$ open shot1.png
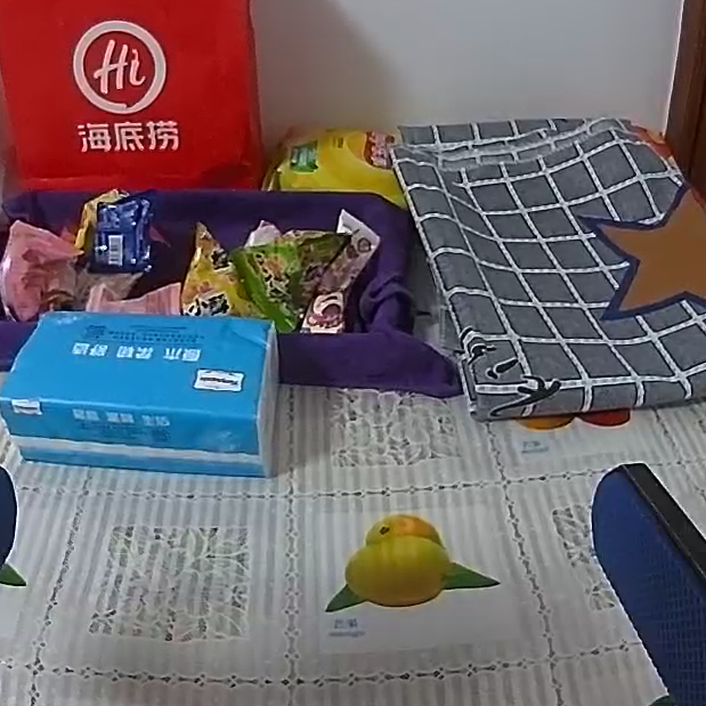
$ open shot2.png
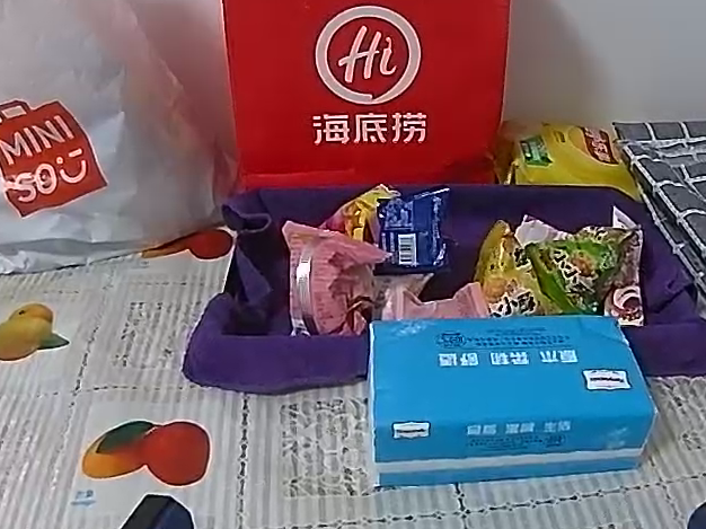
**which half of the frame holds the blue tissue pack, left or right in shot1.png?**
left

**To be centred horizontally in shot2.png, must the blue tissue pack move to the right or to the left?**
left

